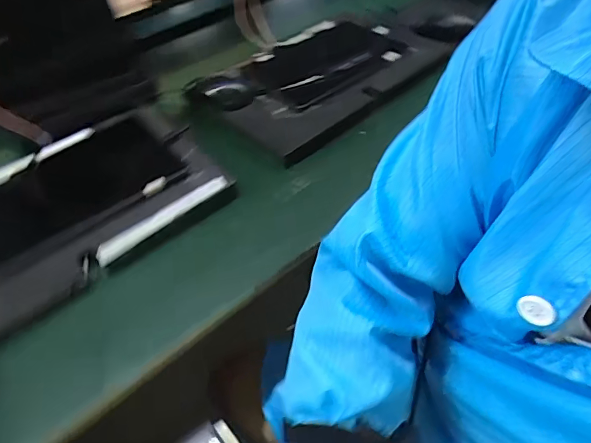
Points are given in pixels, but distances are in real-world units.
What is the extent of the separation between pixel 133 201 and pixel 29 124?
216 mm

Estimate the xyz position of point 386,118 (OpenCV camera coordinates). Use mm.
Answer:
(136, -153, 639)

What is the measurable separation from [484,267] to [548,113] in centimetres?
10.9

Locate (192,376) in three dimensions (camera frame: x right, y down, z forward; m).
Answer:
(-0.135, 0.203, 0.563)

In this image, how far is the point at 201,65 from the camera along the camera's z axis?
84.9 centimetres

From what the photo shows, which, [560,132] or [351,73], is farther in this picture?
[351,73]

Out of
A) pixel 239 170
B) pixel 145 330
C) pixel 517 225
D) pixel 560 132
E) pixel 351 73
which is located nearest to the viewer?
pixel 560 132

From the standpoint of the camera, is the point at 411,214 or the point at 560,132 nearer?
the point at 560,132

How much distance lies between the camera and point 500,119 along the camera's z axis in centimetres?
27.6

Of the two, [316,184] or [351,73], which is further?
[351,73]

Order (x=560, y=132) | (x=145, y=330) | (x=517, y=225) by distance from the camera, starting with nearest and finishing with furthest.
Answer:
(x=560, y=132)
(x=517, y=225)
(x=145, y=330)

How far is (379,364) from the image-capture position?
0.338 metres

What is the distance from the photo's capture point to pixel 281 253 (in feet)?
1.816

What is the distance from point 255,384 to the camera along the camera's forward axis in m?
0.591

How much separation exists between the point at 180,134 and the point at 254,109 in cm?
12.3

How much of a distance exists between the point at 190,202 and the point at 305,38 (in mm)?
417

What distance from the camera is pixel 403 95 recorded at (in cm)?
65.9

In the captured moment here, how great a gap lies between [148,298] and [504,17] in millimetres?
438

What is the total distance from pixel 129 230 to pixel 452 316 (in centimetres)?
36.6

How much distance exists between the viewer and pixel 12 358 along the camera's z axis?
43.2 centimetres

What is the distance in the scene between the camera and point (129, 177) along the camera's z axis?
705 millimetres

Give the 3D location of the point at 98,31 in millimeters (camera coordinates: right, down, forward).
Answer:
(-388, -373, 845)

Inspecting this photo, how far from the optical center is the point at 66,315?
1.512ft
